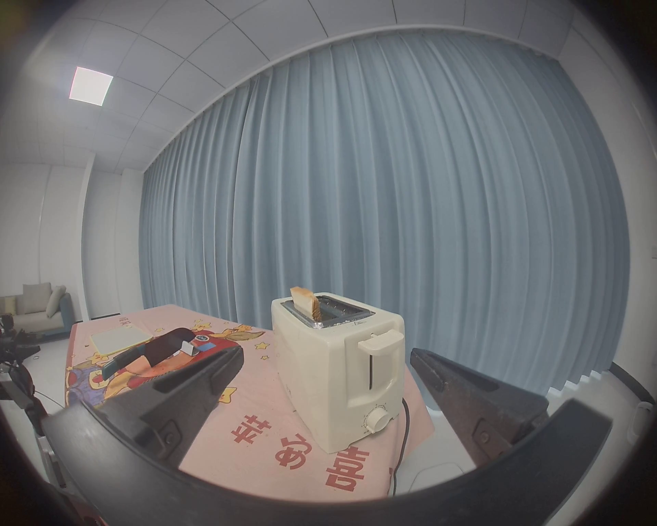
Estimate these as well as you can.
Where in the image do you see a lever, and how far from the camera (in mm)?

x=379, y=340, 166 mm

